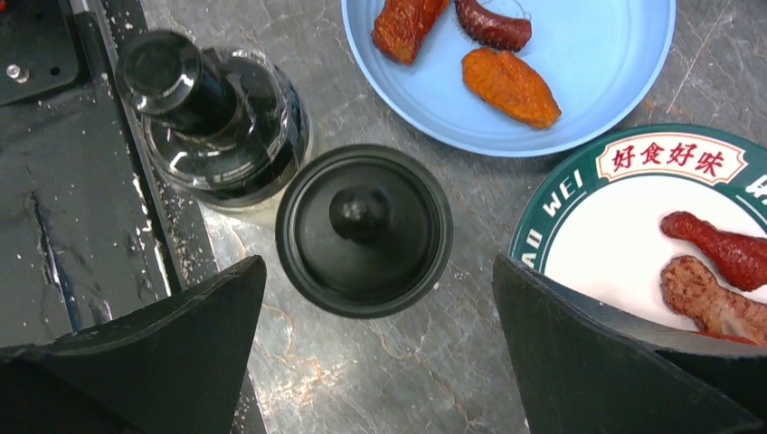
Query: Which side of the photo is the green-rimmed plate located at (653, 171) on, right or left?
Result: right
Query: In a top-bottom mirrored copy of this photo, which side shows the green-rimmed plate located at (653, 171), right or left?
Result: right
